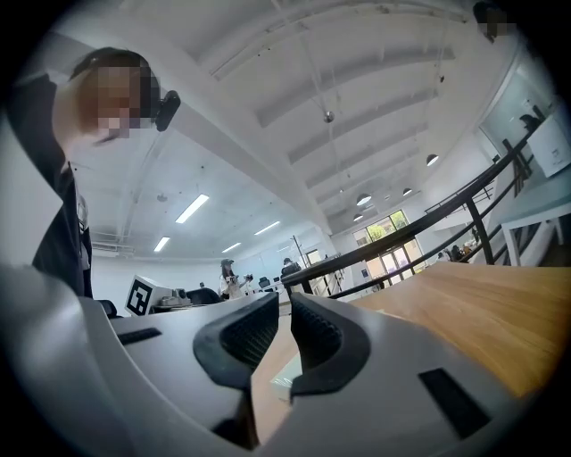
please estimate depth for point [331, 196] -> Around 5.96 meters.
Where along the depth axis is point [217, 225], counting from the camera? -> It's roughly 5.44 meters from the lens.
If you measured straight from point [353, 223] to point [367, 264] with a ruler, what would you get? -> roughly 2.58 meters
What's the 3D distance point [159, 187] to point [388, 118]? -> roughly 6.61 meters
